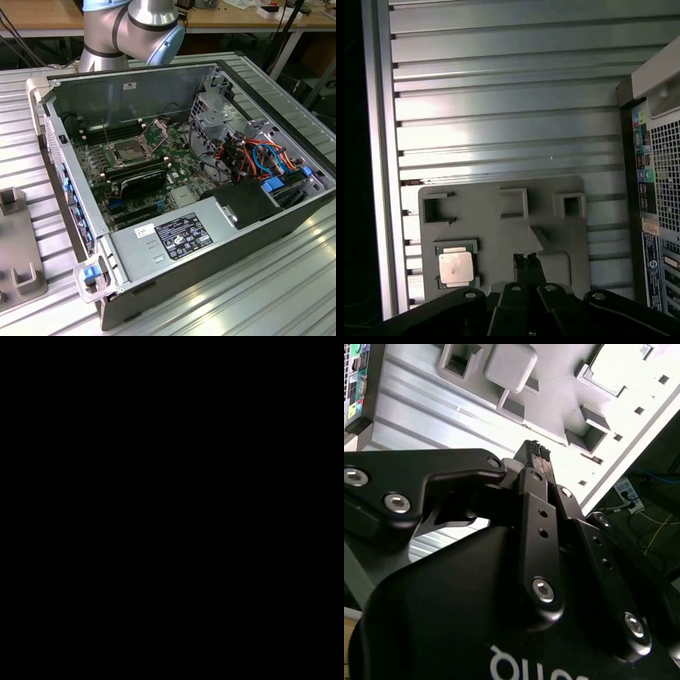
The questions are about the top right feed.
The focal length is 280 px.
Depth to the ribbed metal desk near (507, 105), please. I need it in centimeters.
37.3 centimeters
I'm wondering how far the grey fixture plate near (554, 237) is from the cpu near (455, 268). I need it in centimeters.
13.3 centimeters
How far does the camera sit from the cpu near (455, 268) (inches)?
13.6 inches
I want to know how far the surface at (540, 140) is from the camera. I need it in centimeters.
37.3 centimeters
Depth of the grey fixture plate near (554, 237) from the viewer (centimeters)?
36.4 centimeters
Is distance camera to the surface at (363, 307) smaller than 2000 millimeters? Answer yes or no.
Yes
